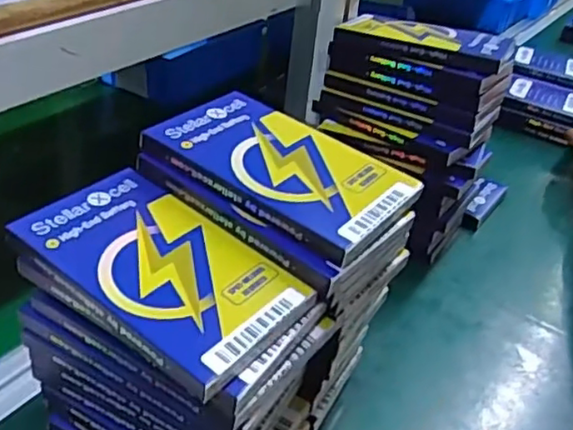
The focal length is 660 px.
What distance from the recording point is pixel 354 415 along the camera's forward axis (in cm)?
43.8

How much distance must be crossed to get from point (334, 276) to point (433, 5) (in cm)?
93.7

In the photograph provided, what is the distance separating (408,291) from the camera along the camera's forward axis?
0.55m

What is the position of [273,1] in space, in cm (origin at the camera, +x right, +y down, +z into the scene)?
(-1.0, -17.4, 53.7)

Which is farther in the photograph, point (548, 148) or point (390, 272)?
point (548, 148)

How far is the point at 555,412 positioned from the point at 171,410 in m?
0.28

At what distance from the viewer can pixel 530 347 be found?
0.50 meters

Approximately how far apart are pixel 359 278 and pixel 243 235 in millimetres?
65

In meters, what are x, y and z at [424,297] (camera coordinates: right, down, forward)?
(0.114, 0.068, 0.541)

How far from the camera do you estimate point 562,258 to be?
1.948 feet

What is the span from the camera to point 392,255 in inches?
14.54

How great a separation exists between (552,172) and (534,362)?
1.067 ft

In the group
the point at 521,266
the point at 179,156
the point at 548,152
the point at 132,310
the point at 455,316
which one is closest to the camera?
the point at 132,310

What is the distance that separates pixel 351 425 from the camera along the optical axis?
1.413ft

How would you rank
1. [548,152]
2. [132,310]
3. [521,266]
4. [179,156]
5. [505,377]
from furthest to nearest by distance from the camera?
[548,152], [521,266], [505,377], [179,156], [132,310]

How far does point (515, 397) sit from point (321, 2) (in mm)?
339

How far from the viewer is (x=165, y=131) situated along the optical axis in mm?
358

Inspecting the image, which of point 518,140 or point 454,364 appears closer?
point 454,364

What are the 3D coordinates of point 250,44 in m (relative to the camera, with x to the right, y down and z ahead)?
(-0.047, -0.220, 0.853)

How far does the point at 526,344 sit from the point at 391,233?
0.23 m

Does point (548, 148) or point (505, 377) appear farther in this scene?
point (548, 148)

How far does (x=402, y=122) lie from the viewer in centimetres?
53.0

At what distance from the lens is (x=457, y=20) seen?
1.12 m
